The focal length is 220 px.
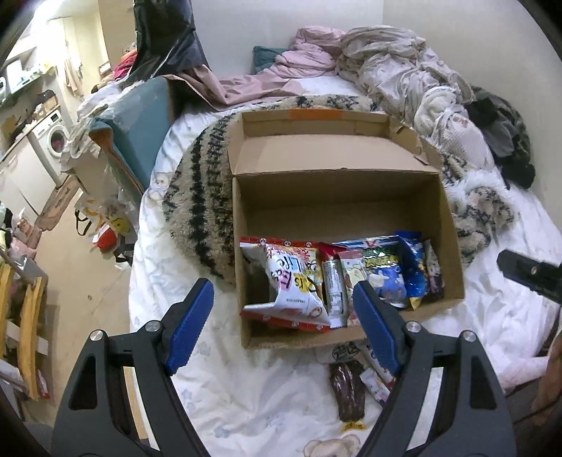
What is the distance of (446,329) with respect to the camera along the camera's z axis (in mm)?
240

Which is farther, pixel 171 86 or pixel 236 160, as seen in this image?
pixel 171 86

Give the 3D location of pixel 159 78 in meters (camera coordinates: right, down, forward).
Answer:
(-0.442, -0.529, 0.549)

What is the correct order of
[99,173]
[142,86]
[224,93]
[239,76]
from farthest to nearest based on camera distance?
1. [239,76]
2. [224,93]
3. [99,173]
4. [142,86]

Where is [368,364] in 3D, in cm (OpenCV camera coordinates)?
(11.5, 18.4, 22.9)

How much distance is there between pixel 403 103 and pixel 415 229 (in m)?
0.579

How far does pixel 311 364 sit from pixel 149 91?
0.745 m

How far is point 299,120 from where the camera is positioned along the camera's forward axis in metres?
0.360

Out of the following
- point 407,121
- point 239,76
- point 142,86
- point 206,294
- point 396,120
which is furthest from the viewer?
point 239,76

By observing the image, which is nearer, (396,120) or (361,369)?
(361,369)

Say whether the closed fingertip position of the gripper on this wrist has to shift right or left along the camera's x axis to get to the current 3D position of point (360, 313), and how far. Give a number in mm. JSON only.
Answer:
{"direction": "right", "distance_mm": 40}

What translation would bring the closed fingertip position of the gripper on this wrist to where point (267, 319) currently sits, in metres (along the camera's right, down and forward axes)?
(-0.014, 0.054, 0.061)

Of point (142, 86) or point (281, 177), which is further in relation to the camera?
point (142, 86)

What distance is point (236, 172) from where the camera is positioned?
0.770 ft

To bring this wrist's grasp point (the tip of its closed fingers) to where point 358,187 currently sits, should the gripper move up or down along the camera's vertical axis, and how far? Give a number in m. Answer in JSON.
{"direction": "up", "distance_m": 0.086}

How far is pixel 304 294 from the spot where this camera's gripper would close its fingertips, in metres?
0.069

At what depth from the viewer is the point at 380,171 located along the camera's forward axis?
236mm

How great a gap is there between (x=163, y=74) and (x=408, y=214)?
35.31 inches

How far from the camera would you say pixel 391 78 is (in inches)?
24.99

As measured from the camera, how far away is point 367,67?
0.823 meters

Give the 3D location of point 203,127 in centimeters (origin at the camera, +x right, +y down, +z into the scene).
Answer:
(-26.7, -33.2, 64.5)

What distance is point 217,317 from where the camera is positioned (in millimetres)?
277

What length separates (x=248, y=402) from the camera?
201mm

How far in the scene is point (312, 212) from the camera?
0.327 meters

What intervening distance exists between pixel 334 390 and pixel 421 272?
0.623 ft

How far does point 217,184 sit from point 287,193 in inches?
4.01

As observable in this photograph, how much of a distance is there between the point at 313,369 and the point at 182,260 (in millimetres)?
263
